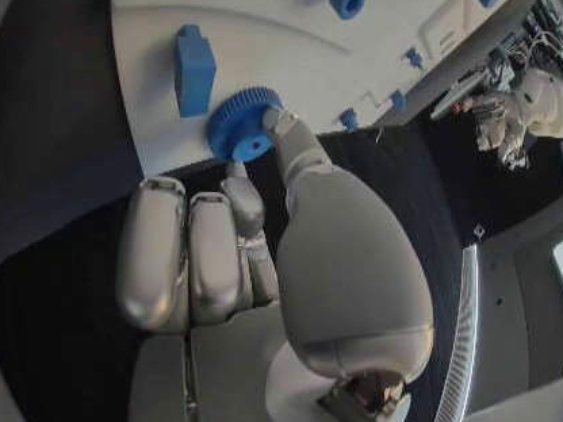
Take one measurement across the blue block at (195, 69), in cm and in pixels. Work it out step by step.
Actual span ≈ 3.1 cm
Endpoints: (195, 25), (195, 115)
Span in the image = 115 - 25 = 90 px
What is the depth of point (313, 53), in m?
0.104
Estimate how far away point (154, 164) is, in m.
0.114
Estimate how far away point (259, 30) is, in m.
0.072
